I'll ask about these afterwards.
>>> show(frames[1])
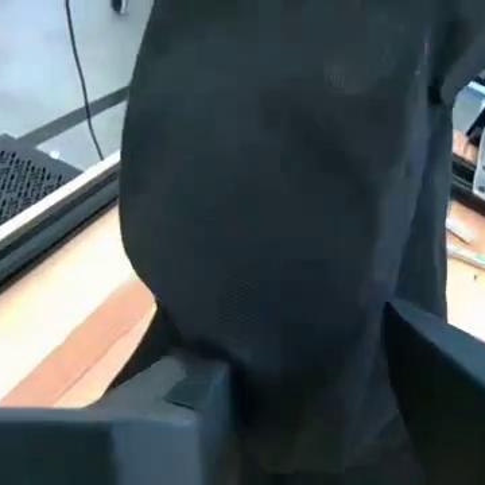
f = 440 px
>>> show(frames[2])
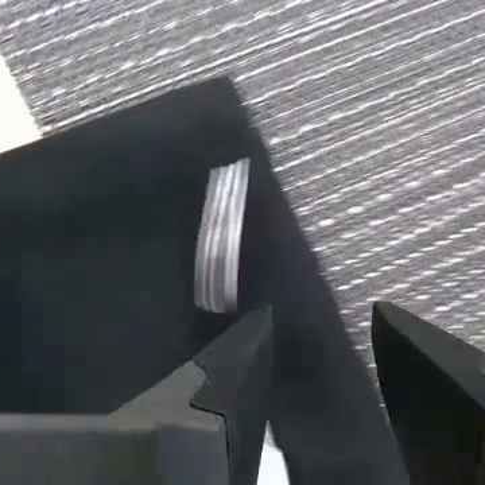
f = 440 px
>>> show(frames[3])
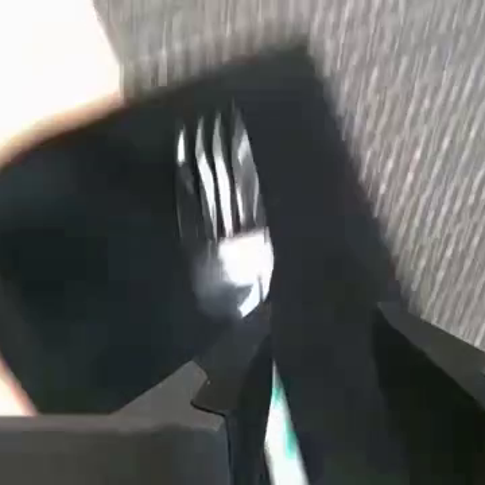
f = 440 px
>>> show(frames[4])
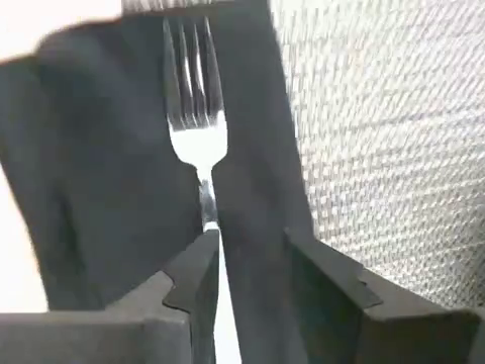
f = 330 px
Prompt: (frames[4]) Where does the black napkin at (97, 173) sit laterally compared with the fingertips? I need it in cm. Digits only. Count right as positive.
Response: -6.5

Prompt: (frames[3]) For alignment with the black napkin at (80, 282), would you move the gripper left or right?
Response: left

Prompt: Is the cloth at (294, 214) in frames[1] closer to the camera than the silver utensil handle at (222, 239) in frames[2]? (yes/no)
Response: yes

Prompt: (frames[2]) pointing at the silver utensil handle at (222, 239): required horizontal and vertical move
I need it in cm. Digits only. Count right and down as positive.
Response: [-2.8, -1.4]

